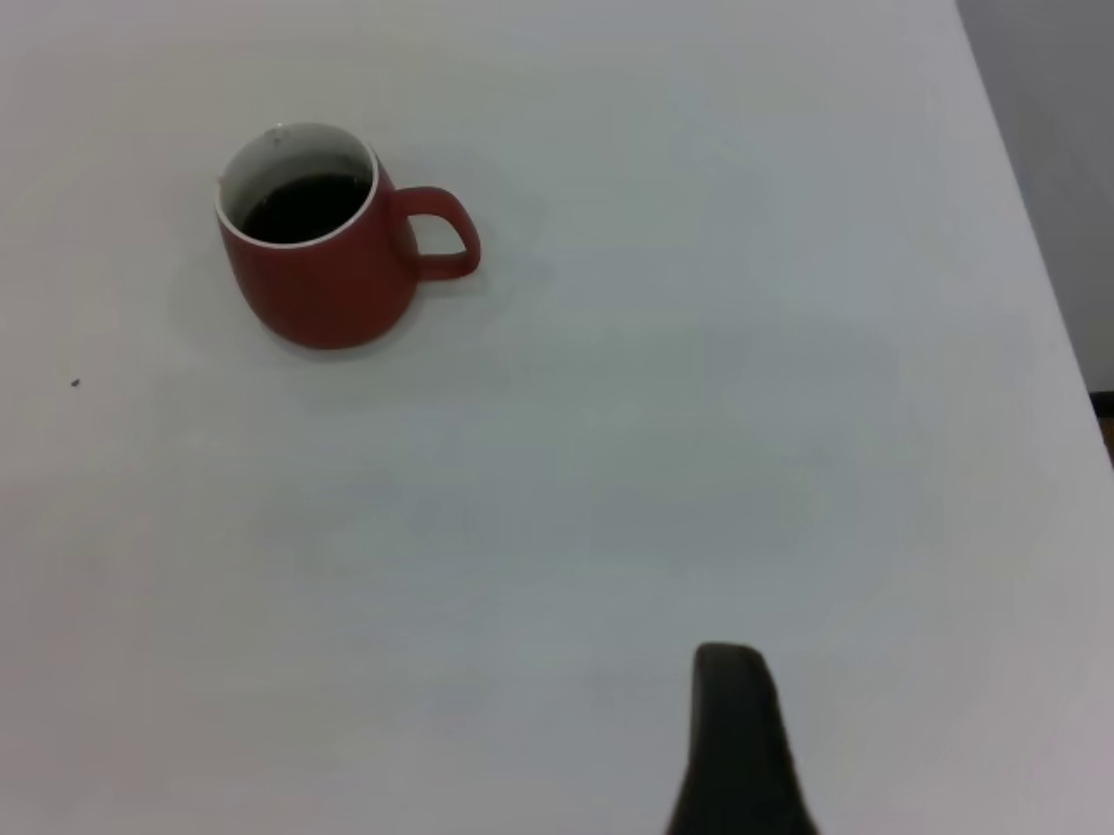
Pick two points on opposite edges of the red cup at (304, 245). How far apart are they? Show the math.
Actual size ≈ 9.3 cm
Endpoints: (240, 291), (393, 184)
Size in the image = sqrt((393 - 240)^2 + (291 - 184)^2) = 187 px
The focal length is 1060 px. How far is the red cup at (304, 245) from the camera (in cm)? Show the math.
Distance from the camera = focal length * actual size / size in the image = 1060 * 9.3 / 187 = 52.7 cm
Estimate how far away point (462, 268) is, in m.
0.570
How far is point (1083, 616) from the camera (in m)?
0.496
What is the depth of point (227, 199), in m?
0.517
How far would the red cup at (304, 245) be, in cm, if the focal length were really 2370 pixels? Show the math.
Distance from the camera = focal length * actual size / size in the image = 2370 * 9.3 / 187 = 117.9 cm
